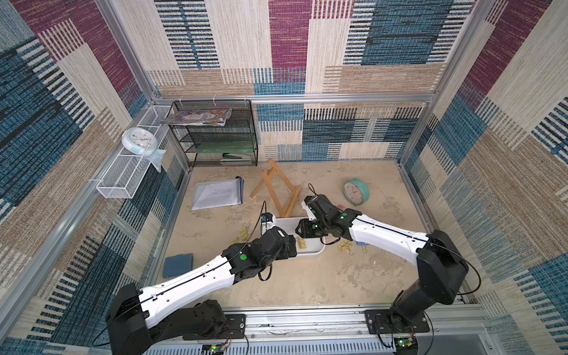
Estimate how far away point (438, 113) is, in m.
0.965
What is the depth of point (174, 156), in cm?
114.3
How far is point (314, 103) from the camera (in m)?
0.998
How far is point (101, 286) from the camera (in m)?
0.685
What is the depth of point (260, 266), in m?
0.559
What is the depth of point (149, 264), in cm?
91.8
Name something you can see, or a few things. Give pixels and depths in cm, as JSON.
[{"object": "white wire mesh basket", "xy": [142, 141], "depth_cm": 76.8}, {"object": "wooden easel stand", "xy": [266, 174], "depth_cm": 87.4}, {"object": "magazine on shelf top", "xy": [214, 117], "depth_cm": 88.5}, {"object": "black mesh shelf rack", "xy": [203, 145], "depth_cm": 111.6}, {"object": "black stapler on shelf", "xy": [227, 157], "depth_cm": 113.1}]
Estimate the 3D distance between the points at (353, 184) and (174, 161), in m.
0.886
